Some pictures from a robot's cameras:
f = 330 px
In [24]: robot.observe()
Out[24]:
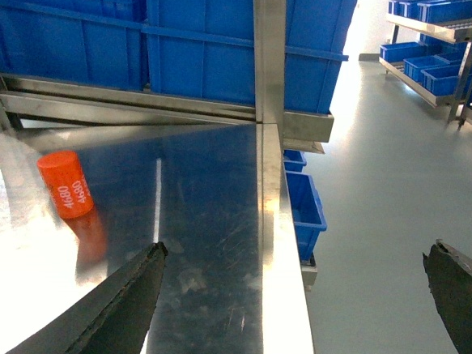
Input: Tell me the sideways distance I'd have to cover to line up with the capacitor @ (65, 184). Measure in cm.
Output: Left 27.8 cm.
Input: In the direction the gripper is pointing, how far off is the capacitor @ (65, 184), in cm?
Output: 28.6 cm.
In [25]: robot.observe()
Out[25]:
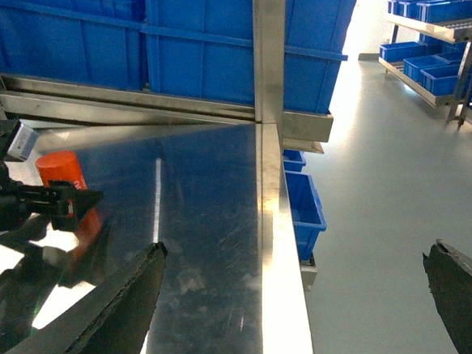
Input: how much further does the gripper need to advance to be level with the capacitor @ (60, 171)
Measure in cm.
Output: 28.2 cm.
